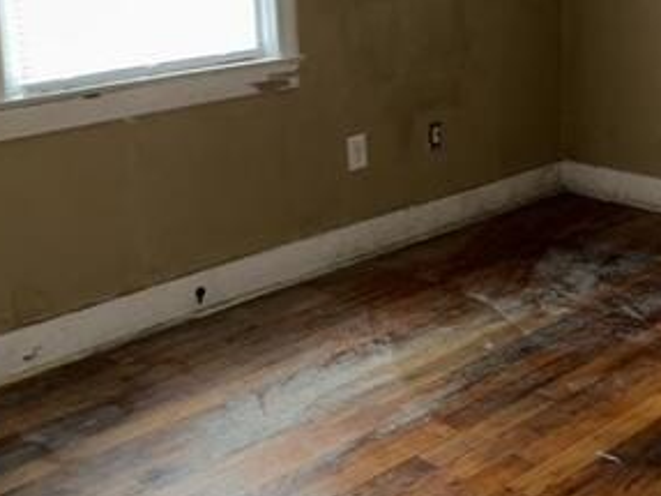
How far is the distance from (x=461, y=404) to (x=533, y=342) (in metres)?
0.44

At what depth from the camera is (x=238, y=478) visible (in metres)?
2.72

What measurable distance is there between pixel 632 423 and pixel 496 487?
46cm

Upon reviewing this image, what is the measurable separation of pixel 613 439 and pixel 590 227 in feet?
5.50

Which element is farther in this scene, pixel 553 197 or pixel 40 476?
pixel 553 197

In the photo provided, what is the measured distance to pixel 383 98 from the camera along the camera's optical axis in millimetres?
4013

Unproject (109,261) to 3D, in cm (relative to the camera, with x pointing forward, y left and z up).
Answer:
(344, 65, -3)

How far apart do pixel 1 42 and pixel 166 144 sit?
607mm

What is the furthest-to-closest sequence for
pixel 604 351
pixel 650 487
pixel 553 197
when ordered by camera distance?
pixel 553 197 → pixel 604 351 → pixel 650 487

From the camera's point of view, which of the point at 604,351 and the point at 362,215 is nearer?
the point at 604,351

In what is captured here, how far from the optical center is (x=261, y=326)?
3557 mm

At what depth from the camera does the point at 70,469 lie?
282 cm

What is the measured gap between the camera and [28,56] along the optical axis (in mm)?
3129

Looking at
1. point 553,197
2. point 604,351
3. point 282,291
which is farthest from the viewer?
point 553,197

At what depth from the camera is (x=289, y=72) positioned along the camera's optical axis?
12.1 ft

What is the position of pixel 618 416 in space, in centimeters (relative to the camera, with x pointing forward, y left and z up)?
(284, -75, -44)

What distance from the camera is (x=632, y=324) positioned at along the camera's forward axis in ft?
11.1

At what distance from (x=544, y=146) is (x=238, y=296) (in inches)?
64.6

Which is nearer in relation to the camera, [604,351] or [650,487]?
[650,487]

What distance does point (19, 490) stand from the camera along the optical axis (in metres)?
2.75

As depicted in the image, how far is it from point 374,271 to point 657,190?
1.30 m

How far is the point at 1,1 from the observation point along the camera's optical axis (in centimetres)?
304

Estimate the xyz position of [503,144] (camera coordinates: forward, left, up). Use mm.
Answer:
(4495, -712, 427)
